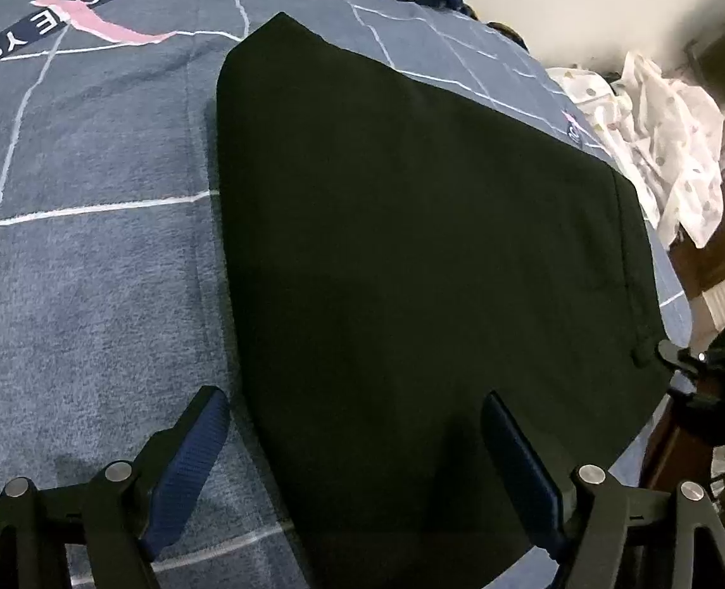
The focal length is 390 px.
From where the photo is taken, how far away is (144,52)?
159 millimetres

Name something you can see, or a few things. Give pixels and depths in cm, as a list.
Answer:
- bed (36, 271): 9.8 cm
- pants (415, 302): 14.1 cm

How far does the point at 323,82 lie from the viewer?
16.1 centimetres

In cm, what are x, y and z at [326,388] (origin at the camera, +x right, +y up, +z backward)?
(-1.1, -2.9, -11.8)

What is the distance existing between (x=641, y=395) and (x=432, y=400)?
0.16 m

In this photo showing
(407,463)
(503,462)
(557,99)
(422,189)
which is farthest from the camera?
(557,99)

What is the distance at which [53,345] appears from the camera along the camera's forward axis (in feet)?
0.31

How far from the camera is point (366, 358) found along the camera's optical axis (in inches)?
4.89

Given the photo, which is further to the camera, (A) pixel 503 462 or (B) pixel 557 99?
(B) pixel 557 99

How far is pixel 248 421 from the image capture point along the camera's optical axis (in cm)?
11.7

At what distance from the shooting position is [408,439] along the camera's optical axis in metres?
0.12

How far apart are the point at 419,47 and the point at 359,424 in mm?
352

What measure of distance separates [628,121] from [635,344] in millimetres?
936

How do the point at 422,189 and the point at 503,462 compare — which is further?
the point at 422,189

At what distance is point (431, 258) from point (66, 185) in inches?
5.88

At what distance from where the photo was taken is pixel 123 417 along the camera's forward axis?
3.84 inches

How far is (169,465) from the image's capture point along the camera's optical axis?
70mm

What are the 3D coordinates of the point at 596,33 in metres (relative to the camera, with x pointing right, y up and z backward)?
(0.641, 0.698, -0.730)
